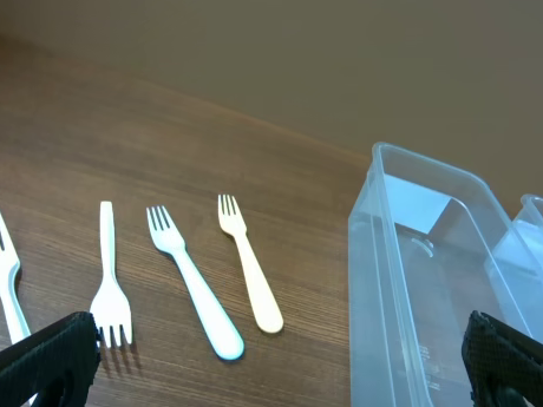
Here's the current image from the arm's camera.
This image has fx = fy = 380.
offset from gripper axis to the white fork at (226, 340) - left: 4.1 cm; down: 13.9 cm
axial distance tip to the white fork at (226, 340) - 12.8 cm
